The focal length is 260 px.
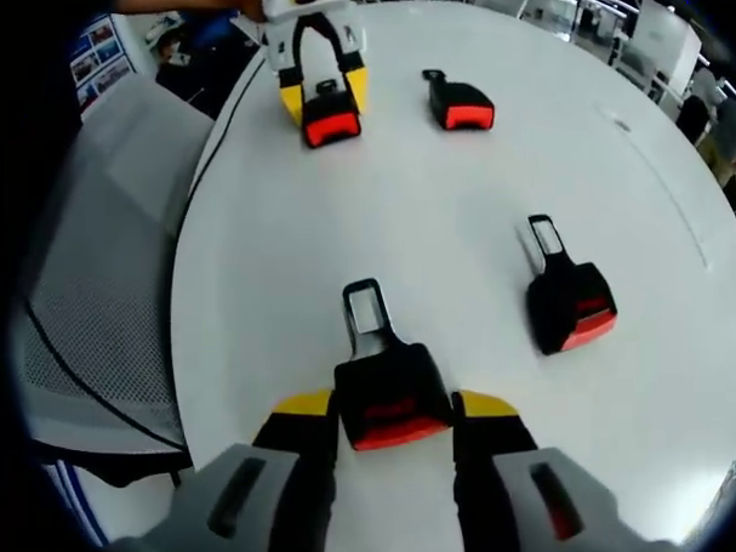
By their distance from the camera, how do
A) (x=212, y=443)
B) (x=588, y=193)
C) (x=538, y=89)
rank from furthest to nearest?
1. (x=538, y=89)
2. (x=588, y=193)
3. (x=212, y=443)

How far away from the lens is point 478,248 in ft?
0.499

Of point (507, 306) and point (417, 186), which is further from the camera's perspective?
point (417, 186)

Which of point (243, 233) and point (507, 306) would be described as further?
point (243, 233)

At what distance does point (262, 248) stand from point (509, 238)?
17.5 centimetres

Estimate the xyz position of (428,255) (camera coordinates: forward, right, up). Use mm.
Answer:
(155, 37, 13)

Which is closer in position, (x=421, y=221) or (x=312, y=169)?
(x=421, y=221)

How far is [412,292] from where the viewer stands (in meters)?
0.148

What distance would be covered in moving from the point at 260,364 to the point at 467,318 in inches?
5.10

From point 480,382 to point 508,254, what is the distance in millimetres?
83

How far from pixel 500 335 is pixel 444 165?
13.4 centimetres

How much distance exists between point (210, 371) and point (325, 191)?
160mm

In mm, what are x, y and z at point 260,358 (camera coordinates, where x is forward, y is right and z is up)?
(147, -69, -52)

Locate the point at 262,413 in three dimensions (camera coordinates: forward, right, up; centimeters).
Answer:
(13.3, -6.7, -8.4)

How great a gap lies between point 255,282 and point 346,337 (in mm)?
78

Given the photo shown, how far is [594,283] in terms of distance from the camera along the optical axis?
0.102 metres

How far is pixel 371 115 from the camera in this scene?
0.224 m

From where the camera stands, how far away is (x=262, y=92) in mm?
311

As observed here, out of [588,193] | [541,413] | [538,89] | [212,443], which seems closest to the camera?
[541,413]

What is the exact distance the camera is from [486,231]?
156 millimetres

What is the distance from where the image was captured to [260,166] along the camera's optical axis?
0.219 m

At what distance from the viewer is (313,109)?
195 millimetres

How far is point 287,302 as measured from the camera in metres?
0.158
